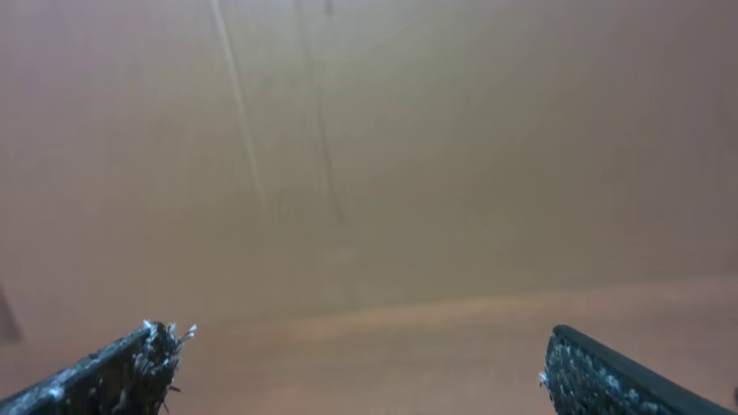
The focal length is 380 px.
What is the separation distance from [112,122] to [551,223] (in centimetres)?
80.1

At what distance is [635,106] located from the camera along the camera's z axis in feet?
1.785

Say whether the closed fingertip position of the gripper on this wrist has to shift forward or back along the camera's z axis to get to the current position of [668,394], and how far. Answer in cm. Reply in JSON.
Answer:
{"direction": "back", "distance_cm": 3.2}

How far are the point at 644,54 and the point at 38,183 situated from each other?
109.9 cm

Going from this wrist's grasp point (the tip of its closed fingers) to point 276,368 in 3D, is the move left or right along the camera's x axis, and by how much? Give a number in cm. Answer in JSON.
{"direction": "left", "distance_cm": 13.7}

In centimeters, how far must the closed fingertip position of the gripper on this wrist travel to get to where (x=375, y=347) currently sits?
50.7

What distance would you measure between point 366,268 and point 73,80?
0.643 m

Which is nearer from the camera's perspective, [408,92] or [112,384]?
[112,384]

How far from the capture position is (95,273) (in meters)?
0.785

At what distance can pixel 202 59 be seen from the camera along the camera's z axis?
0.636m

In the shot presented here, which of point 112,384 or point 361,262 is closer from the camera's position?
point 112,384

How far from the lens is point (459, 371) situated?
0.480m

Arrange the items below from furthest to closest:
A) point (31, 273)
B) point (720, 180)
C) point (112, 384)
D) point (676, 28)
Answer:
point (31, 273) > point (720, 180) > point (676, 28) > point (112, 384)

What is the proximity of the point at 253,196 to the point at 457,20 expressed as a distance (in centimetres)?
44.8

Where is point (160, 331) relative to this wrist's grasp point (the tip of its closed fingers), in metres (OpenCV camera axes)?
(-0.048, -0.005, -0.007)

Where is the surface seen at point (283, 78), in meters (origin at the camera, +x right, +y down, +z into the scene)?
(-0.137, -0.211, 0.622)

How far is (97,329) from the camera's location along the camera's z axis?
819mm

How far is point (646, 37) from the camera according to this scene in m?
0.521

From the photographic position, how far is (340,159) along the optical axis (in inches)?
25.16

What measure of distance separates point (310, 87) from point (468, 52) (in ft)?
0.837

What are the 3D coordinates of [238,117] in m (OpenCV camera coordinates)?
(-0.222, -0.155, 0.650)

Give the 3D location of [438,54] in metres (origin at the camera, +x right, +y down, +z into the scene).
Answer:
(0.112, -0.232, 0.573)

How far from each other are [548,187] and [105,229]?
2.750ft

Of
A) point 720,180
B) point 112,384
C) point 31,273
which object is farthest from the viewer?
point 31,273

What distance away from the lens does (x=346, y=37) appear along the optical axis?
0.589m

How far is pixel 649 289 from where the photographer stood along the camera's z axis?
0.567m

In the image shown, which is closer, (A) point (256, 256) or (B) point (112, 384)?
(B) point (112, 384)
